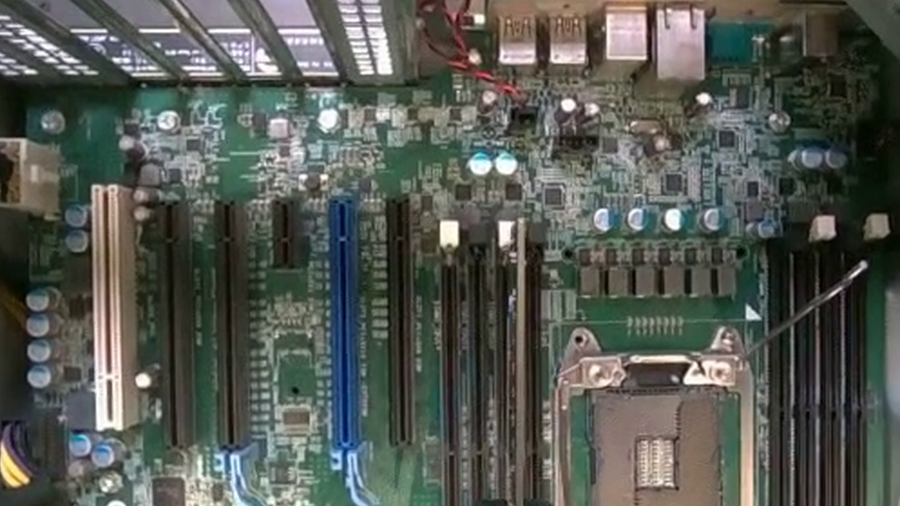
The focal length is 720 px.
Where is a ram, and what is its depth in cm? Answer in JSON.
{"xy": [520, 387], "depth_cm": 26.7}
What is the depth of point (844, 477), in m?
0.27
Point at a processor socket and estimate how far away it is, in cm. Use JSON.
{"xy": [654, 450], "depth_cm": 27.1}
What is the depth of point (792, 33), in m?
0.26
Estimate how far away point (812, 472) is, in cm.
27.3
